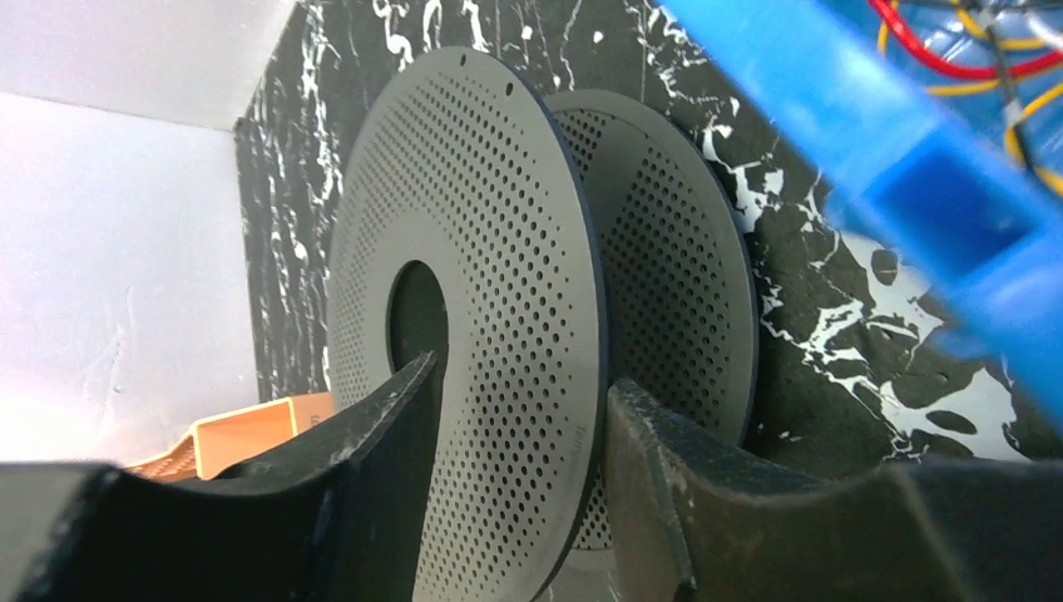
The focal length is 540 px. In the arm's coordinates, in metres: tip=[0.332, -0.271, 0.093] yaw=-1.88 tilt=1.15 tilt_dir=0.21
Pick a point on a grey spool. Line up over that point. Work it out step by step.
Grey spool: pixel (463, 206)
Going straight down, the gripper lands at: (524, 369)
Error right in the image ≈ -0.027 m
Error up in the image ≈ 0.050 m
Image right, in the arm's axes = (cos(yaw), sin(yaw)) = (cos(-1.88), sin(-1.88)) = (-0.304, -0.953)
Image up, in the arm's axes = (-sin(yaw), cos(yaw)) = (0.953, -0.304)
Move = error right × image right + error up × image up = -0.027 × (-0.304, -0.953) + 0.050 × (0.953, -0.304) = (0.056, 0.011) m
Target = tip + move = (0.332, -0.271) + (0.056, 0.011) = (0.388, -0.260) m
Distance to move = √(0.056² + 0.011²) = 0.057 m
Lined up to begin with (within 0.02 m)? 0.057 ≥ 0.02, so no
